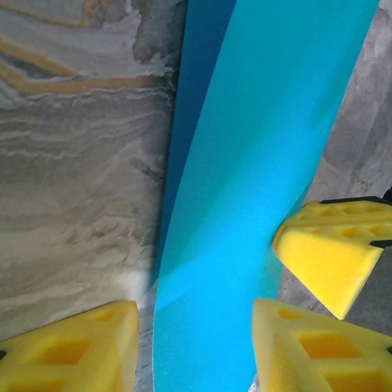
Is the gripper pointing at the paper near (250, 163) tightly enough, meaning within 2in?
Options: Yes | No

Yes

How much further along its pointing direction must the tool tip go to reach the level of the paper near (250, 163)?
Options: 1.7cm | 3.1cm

3.1cm

